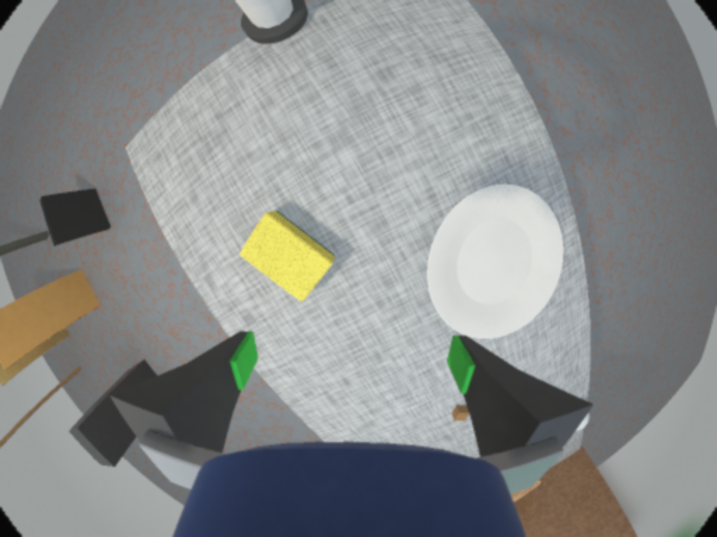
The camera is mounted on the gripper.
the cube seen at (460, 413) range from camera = 391 mm
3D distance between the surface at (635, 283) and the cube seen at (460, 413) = 2012 mm
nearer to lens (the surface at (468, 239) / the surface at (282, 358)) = the surface at (468, 239)
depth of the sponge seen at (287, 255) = 297 mm
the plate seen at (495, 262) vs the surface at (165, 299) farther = the surface at (165, 299)
